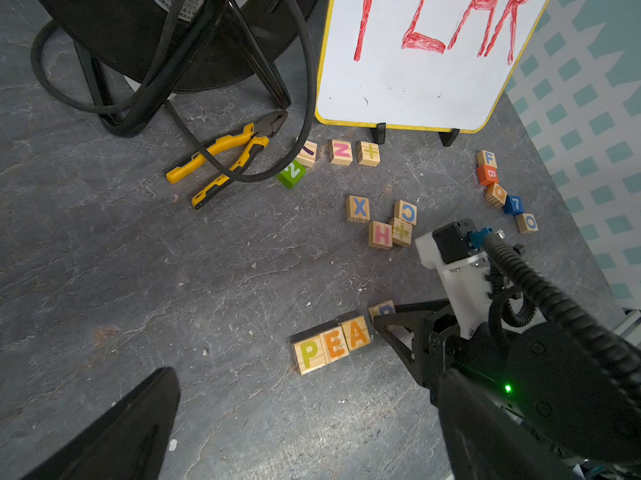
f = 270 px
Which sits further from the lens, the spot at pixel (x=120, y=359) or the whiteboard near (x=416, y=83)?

the whiteboard near (x=416, y=83)

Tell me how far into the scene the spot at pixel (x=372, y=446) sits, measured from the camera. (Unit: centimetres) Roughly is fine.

30 cm

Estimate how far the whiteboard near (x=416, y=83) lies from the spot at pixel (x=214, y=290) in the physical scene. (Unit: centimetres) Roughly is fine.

38 cm

